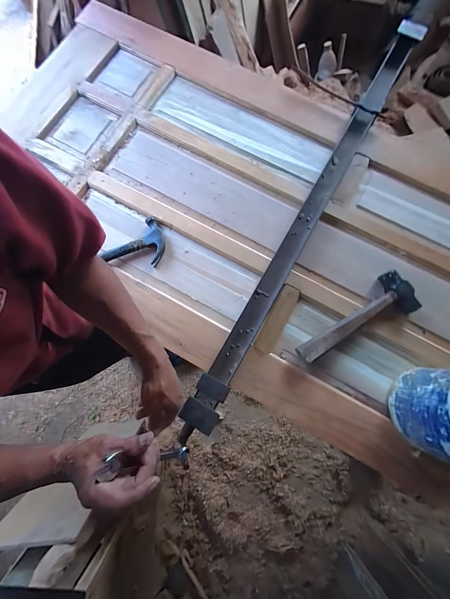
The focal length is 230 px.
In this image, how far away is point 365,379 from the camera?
532mm

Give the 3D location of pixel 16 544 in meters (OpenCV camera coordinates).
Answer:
(-0.536, 0.632, 0.593)

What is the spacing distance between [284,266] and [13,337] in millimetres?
496

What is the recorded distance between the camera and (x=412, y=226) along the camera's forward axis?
23.73 inches

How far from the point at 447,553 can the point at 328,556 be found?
1.769ft

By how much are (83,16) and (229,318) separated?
42.59 inches

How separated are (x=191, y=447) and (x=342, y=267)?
1053 millimetres

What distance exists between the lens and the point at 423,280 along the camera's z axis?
0.560m

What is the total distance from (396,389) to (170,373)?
1.622ft

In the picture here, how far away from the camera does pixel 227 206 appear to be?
605 mm

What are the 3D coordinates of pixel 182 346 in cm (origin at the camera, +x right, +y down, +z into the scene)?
(-9.7, 10.9, 52.9)

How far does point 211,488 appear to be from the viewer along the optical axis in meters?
1.081

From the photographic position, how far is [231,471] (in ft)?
3.614

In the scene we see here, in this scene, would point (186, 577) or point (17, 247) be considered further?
point (186, 577)

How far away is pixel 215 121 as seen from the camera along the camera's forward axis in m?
0.662

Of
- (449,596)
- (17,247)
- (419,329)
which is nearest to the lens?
(17,247)

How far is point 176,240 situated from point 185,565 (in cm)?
138.7

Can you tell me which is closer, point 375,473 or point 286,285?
point 286,285

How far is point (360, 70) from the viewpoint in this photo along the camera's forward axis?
4.328 ft

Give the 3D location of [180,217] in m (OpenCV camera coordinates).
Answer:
(-0.117, -0.216, 0.603)

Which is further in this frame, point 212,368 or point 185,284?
point 185,284

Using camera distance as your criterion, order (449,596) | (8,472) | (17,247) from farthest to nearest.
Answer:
(449,596), (8,472), (17,247)

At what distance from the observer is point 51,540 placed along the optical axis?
0.600 m
